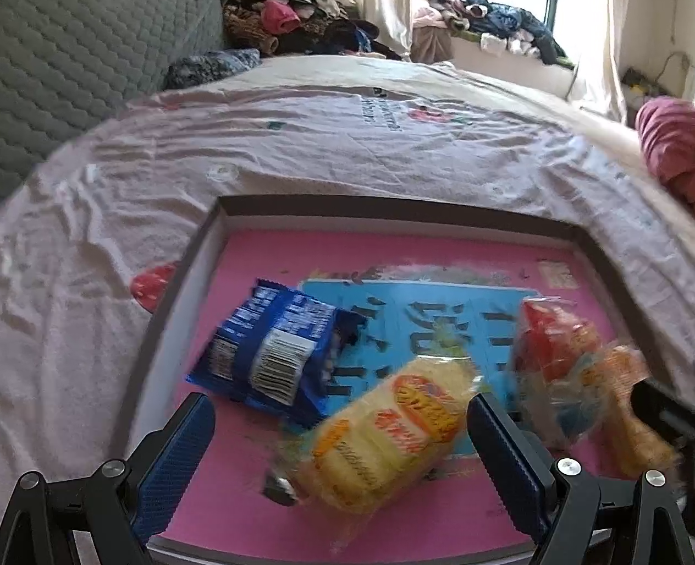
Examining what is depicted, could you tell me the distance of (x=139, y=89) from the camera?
67.5 centimetres

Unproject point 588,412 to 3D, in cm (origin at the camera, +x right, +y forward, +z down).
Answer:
(11.2, 12.0, 5.8)

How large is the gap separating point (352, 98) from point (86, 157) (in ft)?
1.461

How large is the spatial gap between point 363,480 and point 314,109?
48.9cm

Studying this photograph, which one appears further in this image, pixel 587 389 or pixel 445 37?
pixel 445 37

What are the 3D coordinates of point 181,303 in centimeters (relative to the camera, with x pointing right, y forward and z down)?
(-9.5, 17.8, 1.1)

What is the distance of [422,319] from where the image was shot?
0.199 metres

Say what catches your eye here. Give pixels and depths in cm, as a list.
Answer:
- blue packet [275,352]: 14.8 cm
- yellow pack [385,437]: 12.0 cm

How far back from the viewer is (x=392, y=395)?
13.4 centimetres

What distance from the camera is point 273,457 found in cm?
13.7

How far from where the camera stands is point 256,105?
1.580 ft

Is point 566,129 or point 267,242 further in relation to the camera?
point 566,129

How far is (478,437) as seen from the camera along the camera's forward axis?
0.096 m

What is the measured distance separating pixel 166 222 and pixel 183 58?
96.4 centimetres

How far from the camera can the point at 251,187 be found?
29.0 centimetres

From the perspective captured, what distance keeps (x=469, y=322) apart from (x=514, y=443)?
12.6 centimetres

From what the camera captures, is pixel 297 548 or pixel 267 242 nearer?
pixel 297 548

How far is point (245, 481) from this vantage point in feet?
0.418
